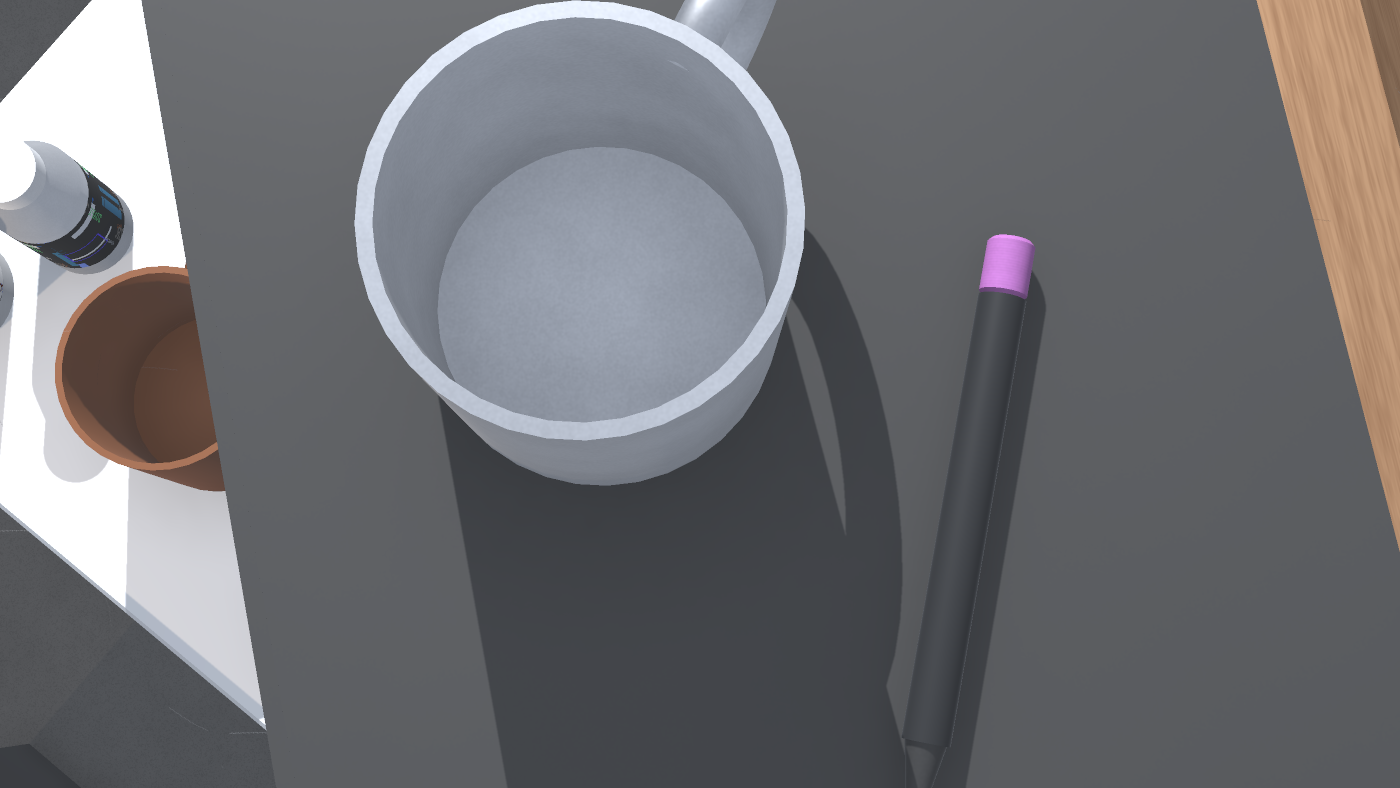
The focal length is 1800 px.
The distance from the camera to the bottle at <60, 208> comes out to 80.1 centimetres.
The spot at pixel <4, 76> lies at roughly 187.2 centimetres from the camera.
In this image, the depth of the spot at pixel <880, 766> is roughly 37.6 centimetres.
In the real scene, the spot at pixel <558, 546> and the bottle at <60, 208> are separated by 50.4 centimetres, point to point.
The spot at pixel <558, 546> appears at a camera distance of 38.1 centimetres.
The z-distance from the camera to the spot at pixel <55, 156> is 80.3 centimetres.
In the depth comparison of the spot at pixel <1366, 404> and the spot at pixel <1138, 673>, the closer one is the spot at pixel <1138, 673>.
